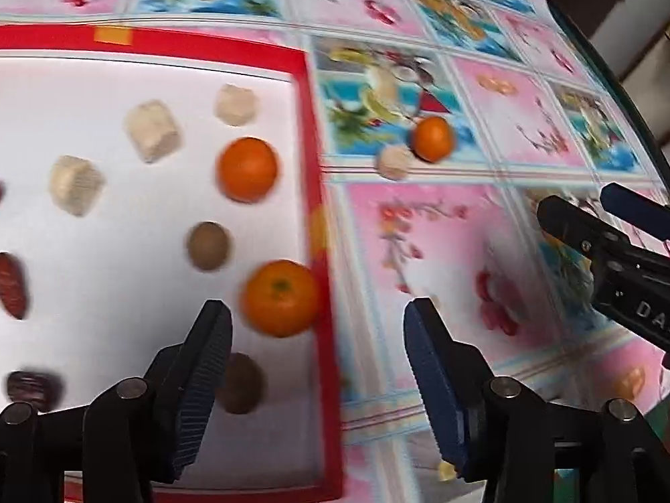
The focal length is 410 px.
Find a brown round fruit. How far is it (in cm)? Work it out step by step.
Pixel: (209, 245)
Edges: (208, 222), (208, 270)
Size in pixels = 270 - 222 = 48 px
True size: about 2.3 cm
Depth = focal length * true size / size in pixels = 410 * 2.3 / 48 = 19.6 cm
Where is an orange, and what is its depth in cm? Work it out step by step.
Pixel: (279, 302)
Edges: (241, 298), (318, 298)
Size in pixels = 318 - 241 = 77 px
True size: about 3.3 cm
Depth = focal length * true size / size in pixels = 410 * 3.3 / 77 = 17.6 cm
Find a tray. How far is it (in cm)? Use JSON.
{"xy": [11, 100], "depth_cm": 20.8}
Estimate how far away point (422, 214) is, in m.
0.255
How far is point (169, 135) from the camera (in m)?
0.205
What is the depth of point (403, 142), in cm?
28.6
